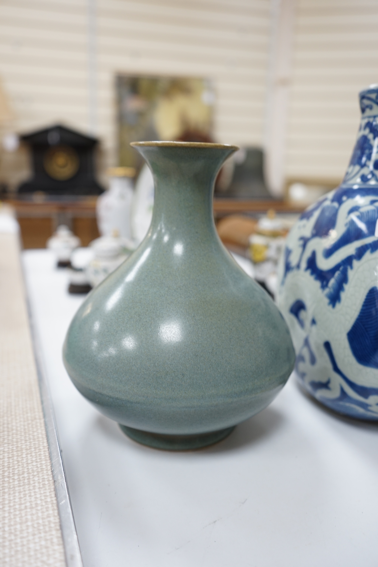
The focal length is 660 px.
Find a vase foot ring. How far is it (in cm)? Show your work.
Location: (176, 438)
Endpoints: (123, 432), (226, 436)
Span in the image = √((226 - 123)² + (436 - 432)²) = 103 px
Real span ≈ 8.1 cm
Distance = focal length × real span / span in the image = 660 × 8.1 / 103 = 51.9 cm
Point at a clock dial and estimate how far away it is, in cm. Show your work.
Location: (61, 163)
Endpoints: (44, 155), (77, 170)
Span in the image = √((77 - 44)² + (170 - 155)²) = 36 px
Real span ≈ 12.8 cm
Distance = focal length × real span / span in the image = 660 × 12.8 / 36 = 234.7 cm
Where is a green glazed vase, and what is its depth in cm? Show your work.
Location: (179, 321)
Endpoints: (174, 448), (186, 144)
Span in the image = √((186 - 174)² + (448 - 144)²) = 304 px
Real span ≈ 22.9 cm
Distance = focal length × real span / span in the image = 660 × 22.9 / 304 = 49.7 cm
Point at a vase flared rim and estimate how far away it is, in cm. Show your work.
Location: (185, 144)
Endpoints: (130, 144), (238, 148)
Span in the image = √((238 - 130)² + (148 - 144)²) = 108 px
Real span ≈ 8.0 cm
Distance = focal length × real span / span in the image = 660 × 8.0 / 108 = 48.9 cm
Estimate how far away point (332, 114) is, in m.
2.50
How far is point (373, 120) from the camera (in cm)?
53.9
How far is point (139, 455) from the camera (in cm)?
51.2
